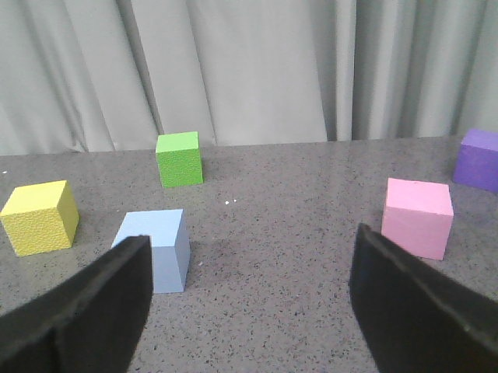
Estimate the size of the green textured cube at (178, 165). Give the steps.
Physical size ~ 7.9 cm
Endpoints: (175, 134), (181, 185)
Size in pixels = sqrt((181 - 175)**2 + (185 - 134)**2) = 51 px
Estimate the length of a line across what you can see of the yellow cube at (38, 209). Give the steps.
Physical size ~ 8.3 cm
Endpoints: (34, 185), (45, 251)
Size in pixels = sqrt((45 - 34)**2 + (251 - 185)**2) = 67 px
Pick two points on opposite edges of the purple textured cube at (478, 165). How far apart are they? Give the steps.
Physical size ~ 7.7 cm
Endpoints: (475, 187), (485, 132)
Size in pixels = sqrt((485 - 475)**2 + (187 - 132)**2) = 56 px
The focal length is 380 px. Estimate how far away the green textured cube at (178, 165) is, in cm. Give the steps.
Depth = focal length * physical size / size in pixels = 380 * 7.9 / 51 = 58.9 cm
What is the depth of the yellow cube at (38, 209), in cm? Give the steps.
Depth = focal length * physical size / size in pixels = 380 * 8.3 / 67 = 47.1 cm
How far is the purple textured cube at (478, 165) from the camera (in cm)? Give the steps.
Depth = focal length * physical size / size in pixels = 380 * 7.7 / 56 = 52.2 cm
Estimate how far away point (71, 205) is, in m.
0.486
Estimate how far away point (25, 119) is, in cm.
66.8
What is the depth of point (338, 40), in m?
0.602
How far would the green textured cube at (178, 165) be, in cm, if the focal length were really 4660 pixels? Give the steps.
Depth = focal length * physical size / size in pixels = 4660 * 7.9 / 51 = 721.8 cm
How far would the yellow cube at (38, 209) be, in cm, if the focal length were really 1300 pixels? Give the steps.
Depth = focal length * physical size / size in pixels = 1300 * 8.3 / 67 = 161.0 cm
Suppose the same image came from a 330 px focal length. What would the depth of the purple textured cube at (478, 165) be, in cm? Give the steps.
Depth = focal length * physical size / size in pixels = 330 * 7.7 / 56 = 45.4 cm
